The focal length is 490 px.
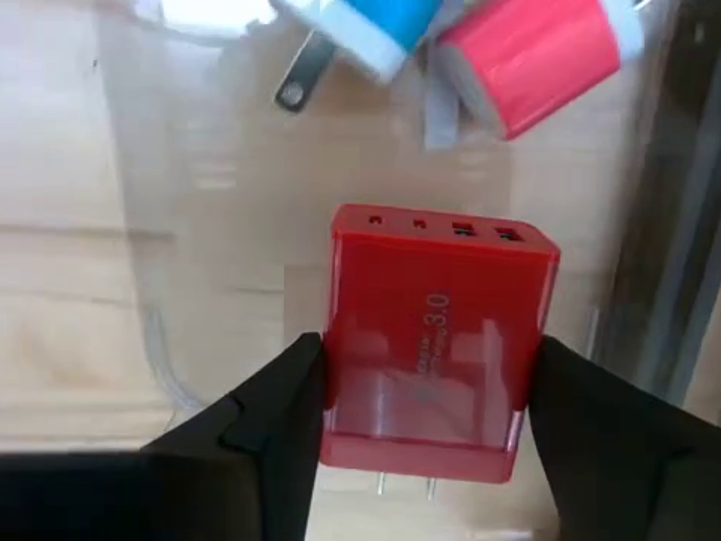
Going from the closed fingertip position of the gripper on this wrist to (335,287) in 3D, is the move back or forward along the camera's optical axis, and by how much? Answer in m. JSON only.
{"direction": "back", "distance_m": 0.018}

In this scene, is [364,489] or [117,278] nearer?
[117,278]

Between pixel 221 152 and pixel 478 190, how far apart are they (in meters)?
0.072

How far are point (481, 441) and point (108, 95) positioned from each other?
0.122 m

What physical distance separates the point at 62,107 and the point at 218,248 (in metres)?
0.052

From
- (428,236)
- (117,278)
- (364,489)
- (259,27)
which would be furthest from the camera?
(364,489)

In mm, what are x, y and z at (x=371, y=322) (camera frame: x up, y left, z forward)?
(-10, -2, 91)

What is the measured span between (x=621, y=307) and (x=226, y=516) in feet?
0.458

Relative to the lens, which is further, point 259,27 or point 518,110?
point 259,27

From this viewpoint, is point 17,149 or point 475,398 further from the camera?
point 17,149

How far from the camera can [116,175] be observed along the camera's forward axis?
0.133 metres

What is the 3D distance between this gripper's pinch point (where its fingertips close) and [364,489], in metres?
0.090

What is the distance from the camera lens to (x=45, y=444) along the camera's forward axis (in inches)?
6.33

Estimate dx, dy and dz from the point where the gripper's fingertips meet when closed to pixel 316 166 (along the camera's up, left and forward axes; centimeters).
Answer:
(4.8, 2.7, 2.6)

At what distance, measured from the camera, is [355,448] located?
0.323ft

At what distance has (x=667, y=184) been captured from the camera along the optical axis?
0.457ft

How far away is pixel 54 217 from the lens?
0.136 metres

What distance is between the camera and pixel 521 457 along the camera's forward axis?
17.5 cm

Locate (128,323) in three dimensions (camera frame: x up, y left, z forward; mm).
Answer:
(-16, 69, 148)

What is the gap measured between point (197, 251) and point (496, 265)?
0.292 ft

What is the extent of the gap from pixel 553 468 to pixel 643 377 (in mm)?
87

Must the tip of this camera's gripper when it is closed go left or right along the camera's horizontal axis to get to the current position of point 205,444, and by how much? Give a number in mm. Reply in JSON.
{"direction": "left", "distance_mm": 35}

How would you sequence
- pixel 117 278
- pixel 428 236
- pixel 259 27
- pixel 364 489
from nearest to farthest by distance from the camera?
1. pixel 428 236
2. pixel 259 27
3. pixel 117 278
4. pixel 364 489

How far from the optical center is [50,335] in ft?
0.486

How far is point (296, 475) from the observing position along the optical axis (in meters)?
0.078

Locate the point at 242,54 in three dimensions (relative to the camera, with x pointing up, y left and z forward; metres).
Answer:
(0.054, 0.030, 0.124)

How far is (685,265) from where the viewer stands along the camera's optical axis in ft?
0.466
